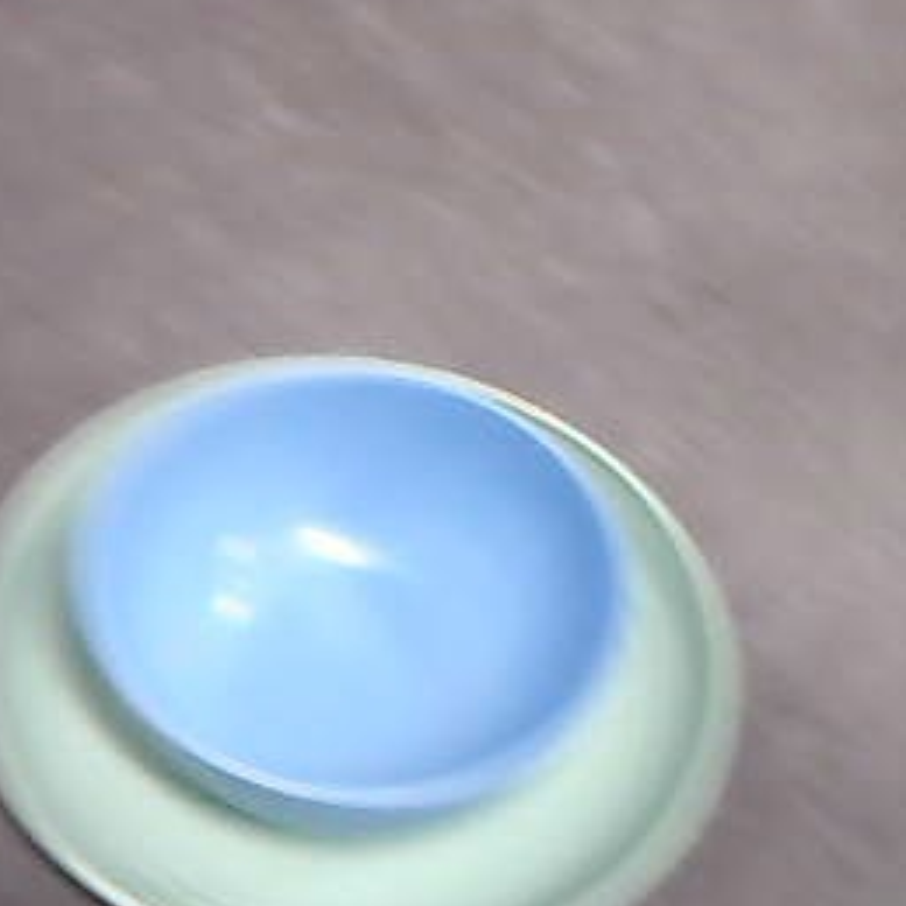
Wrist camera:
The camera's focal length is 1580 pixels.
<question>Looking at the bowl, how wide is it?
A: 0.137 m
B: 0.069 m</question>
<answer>A</answer>
